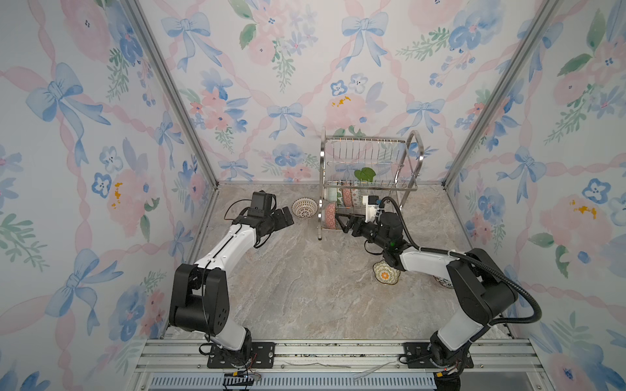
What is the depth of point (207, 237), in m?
1.033
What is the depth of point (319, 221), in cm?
93.9
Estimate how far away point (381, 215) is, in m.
0.726
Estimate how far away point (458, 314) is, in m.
0.561
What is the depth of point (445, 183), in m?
1.252
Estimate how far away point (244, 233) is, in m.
0.594
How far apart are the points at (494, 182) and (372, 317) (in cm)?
69.6
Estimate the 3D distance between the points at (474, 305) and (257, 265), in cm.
71.8
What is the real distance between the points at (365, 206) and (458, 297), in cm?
37.9
